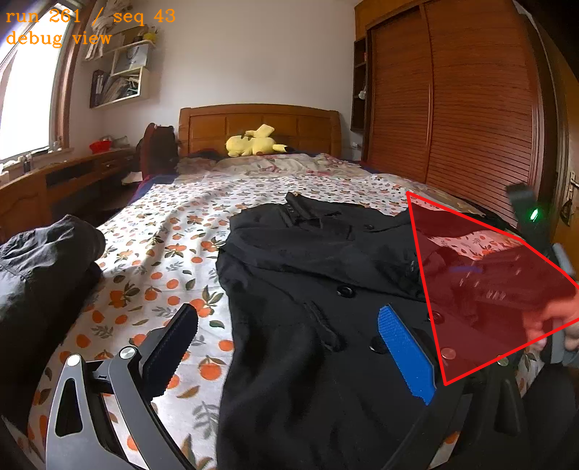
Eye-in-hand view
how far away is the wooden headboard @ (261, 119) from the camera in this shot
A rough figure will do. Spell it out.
One hundred seventy-four centimetres.

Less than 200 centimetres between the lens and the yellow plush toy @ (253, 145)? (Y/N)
Y.

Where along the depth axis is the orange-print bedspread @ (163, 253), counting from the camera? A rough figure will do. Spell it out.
Thirty-nine centimetres.

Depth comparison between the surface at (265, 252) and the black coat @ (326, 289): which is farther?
The surface at (265, 252).

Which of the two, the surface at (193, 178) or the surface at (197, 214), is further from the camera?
The surface at (193, 178).

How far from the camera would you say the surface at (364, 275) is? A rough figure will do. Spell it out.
Thirty-two centimetres.

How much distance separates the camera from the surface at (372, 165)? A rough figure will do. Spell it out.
One hundred sixty-nine centimetres.

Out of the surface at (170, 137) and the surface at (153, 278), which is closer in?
The surface at (153, 278).

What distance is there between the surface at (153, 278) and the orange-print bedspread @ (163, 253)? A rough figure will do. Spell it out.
Nine centimetres.

